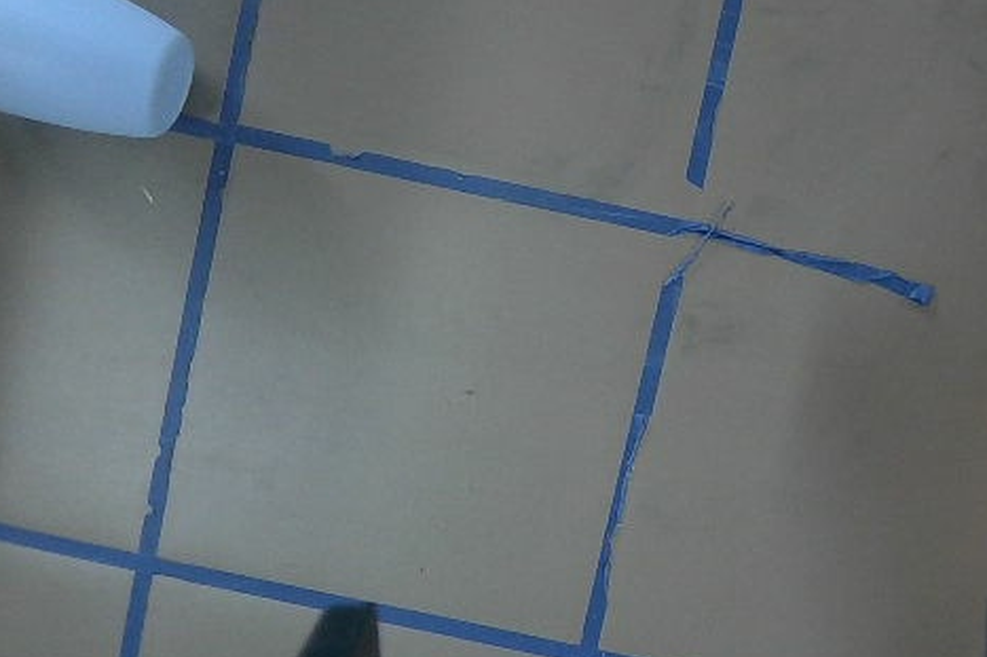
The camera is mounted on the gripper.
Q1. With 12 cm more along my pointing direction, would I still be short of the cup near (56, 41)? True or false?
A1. True

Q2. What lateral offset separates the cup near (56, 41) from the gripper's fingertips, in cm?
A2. From here, 26.1 cm left.

